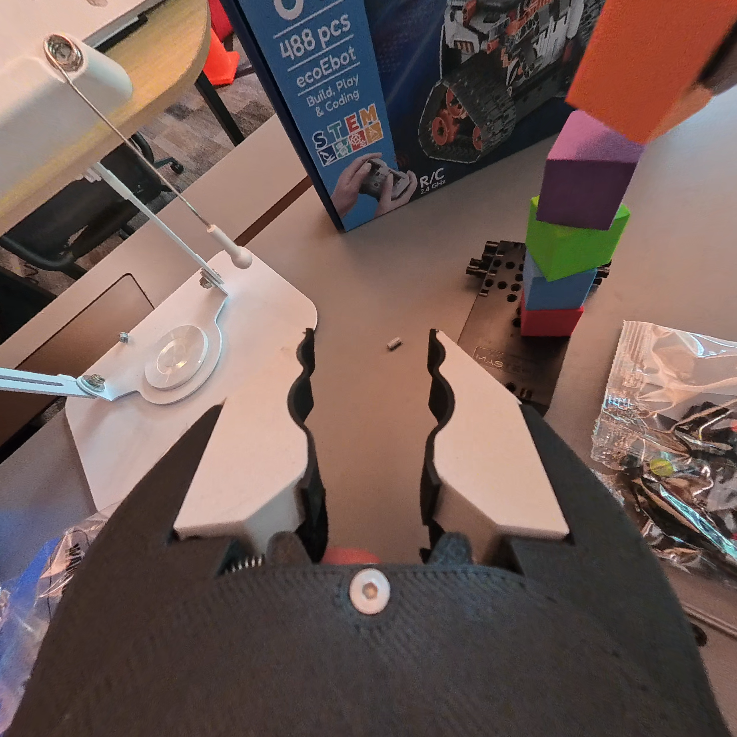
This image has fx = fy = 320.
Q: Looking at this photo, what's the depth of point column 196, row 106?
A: Roughly 244.8 cm.
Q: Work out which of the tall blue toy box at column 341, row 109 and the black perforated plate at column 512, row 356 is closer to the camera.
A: The black perforated plate.
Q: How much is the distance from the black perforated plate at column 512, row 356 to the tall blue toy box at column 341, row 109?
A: Roughly 19.1 cm.
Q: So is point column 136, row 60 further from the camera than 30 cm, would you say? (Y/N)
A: N.
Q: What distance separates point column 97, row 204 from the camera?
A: Roughly 107.0 cm.
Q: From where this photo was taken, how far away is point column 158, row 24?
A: Roughly 14.1 cm.
